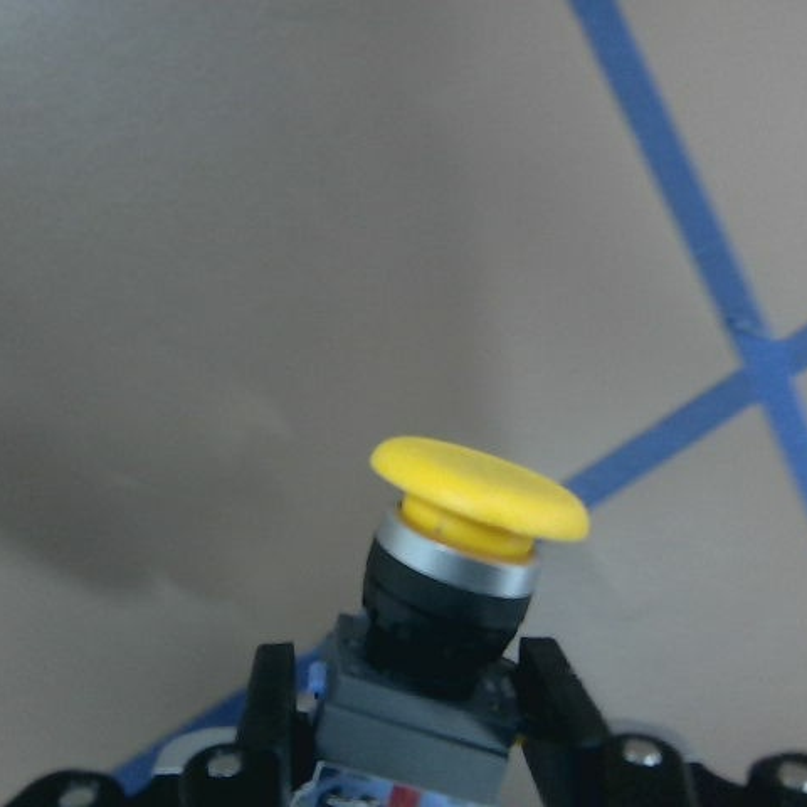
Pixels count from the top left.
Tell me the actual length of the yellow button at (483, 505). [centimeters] 3.5
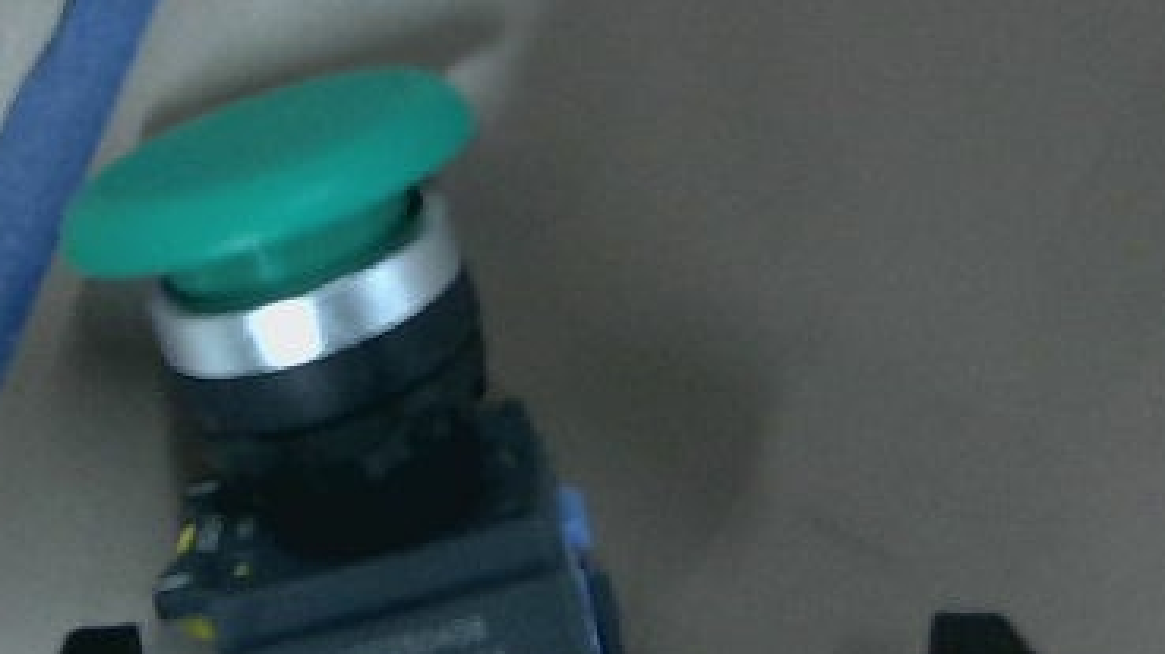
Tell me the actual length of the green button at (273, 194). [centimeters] 3.5
